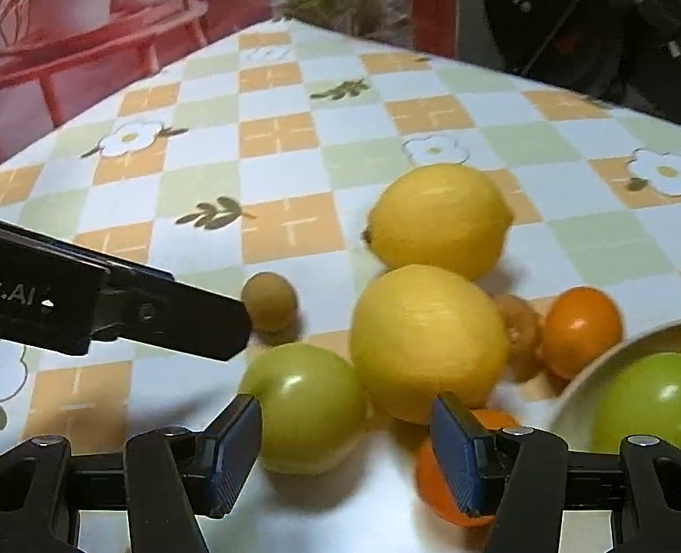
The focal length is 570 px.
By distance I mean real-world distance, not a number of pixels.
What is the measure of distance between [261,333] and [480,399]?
11.1 cm

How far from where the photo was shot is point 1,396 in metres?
0.25

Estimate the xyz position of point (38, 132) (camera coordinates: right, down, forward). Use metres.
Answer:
(-0.524, -0.248, 0.873)

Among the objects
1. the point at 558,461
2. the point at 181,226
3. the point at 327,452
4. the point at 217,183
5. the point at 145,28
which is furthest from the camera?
the point at 145,28

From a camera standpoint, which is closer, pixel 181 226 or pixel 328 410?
pixel 328 410

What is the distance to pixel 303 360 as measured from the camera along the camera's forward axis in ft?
0.65

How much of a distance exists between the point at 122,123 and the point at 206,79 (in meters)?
0.09

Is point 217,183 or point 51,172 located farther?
point 51,172

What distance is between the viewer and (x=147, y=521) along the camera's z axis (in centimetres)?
7.0

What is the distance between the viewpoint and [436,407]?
133 mm

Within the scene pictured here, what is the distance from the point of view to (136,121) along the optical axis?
17.60 inches

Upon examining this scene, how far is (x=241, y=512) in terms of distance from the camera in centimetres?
20.0

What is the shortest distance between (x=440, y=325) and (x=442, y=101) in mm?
270

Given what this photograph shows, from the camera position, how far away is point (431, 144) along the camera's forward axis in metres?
0.37

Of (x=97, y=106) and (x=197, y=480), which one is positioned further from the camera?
(x=97, y=106)

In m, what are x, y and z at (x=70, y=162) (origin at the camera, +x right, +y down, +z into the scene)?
(-0.213, -0.089, 0.410)

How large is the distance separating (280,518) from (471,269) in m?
0.13

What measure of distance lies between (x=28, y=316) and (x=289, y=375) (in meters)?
0.10

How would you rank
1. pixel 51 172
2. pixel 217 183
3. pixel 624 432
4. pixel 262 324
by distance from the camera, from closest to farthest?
pixel 624 432, pixel 262 324, pixel 217 183, pixel 51 172

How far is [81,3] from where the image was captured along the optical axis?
782 mm

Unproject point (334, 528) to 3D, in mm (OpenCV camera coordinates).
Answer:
(-2, 90, 192)

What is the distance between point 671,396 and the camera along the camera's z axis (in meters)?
0.16

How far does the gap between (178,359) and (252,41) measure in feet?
1.37
